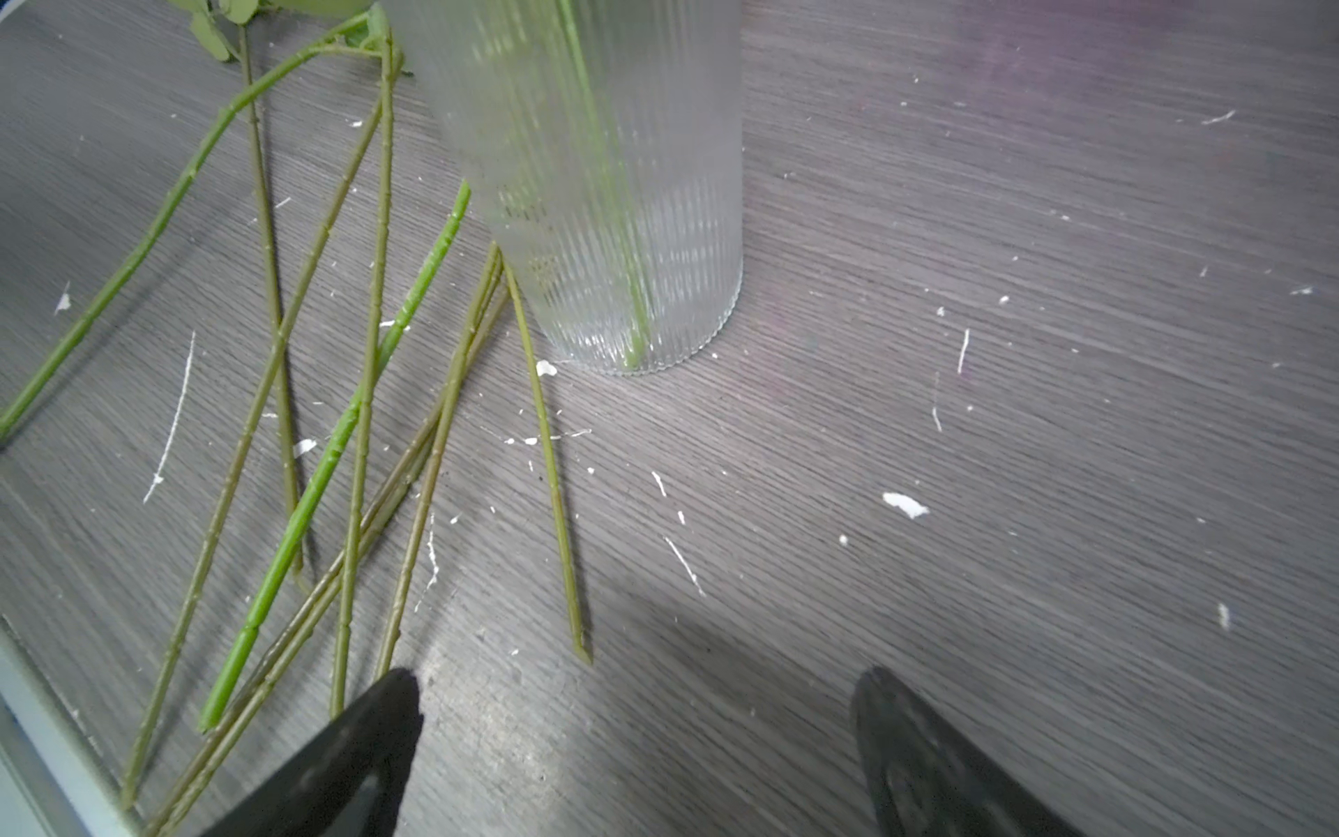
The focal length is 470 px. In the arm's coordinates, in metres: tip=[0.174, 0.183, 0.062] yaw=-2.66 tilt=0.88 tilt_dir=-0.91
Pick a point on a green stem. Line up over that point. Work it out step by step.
Green stem: pixel (309, 50)
Going straight down, the gripper lands at: (673, 671)
Error right in the picture ≈ -0.178 m
Error up in the picture ≈ 0.277 m
Picture right, in the arm's axes = (cos(yaw), sin(yaw)) = (cos(-2.66), sin(-2.66)) = (-0.886, -0.463)
Picture up, in the arm's axes = (-sin(yaw), cos(yaw)) = (0.463, -0.886)
Move = error right * picture right + error up * picture up = -0.178 * (-0.886, -0.463) + 0.277 * (0.463, -0.886) = (0.286, -0.163) m
Target = tip + move = (0.174, 0.183) + (0.286, -0.163) = (0.460, 0.020) m
Length of the move = sqrt(0.286^2 + (-0.163)^2) = 0.329 m
Lined up before the move (within 0.02 m)? 0.329 >= 0.02, so no
